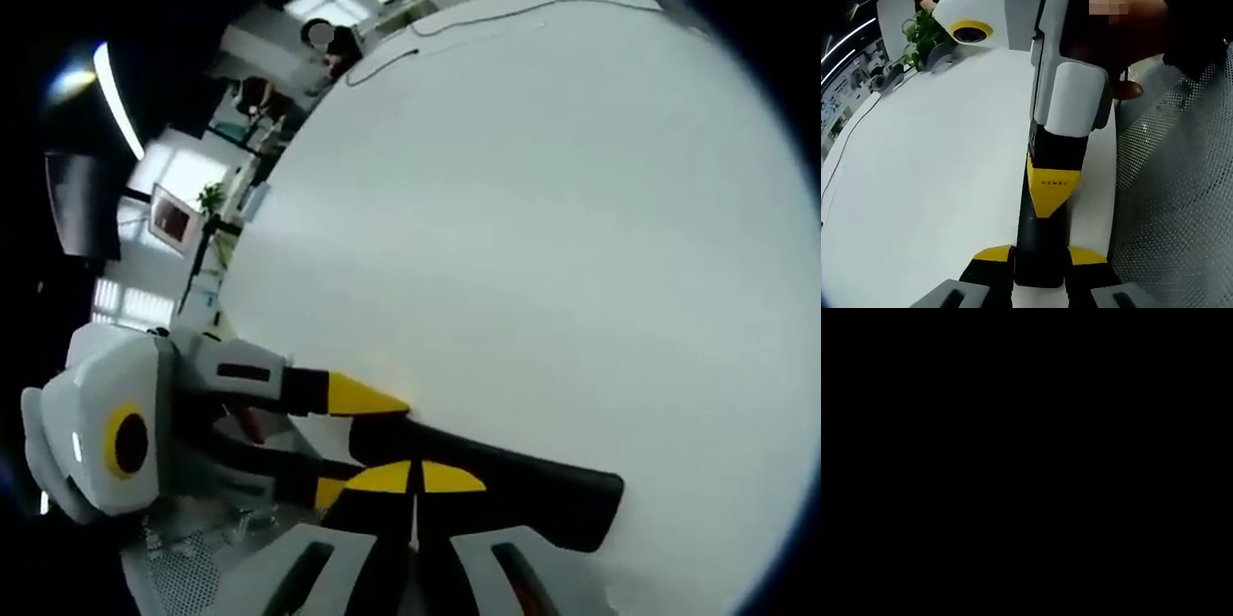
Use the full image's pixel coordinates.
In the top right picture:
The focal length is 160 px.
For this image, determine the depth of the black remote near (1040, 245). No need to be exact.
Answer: About 10 cm.
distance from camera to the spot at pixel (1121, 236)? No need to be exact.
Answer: About 11 cm.
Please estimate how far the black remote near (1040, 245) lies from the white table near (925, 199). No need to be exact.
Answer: About 14 cm.
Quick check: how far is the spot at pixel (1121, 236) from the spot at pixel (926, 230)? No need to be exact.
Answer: About 19 cm.
